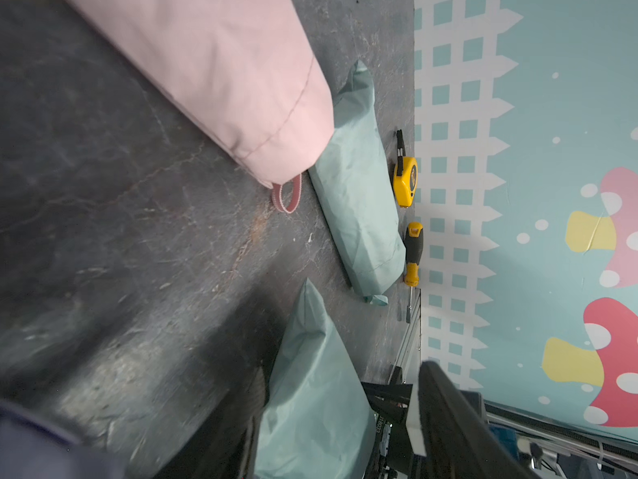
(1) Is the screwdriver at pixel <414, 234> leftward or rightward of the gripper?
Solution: right
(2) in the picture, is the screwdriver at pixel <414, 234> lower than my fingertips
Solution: no
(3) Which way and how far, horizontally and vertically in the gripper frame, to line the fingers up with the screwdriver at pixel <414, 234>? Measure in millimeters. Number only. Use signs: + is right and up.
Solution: [129, -129]
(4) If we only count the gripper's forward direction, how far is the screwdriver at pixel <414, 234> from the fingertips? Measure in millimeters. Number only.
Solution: 346
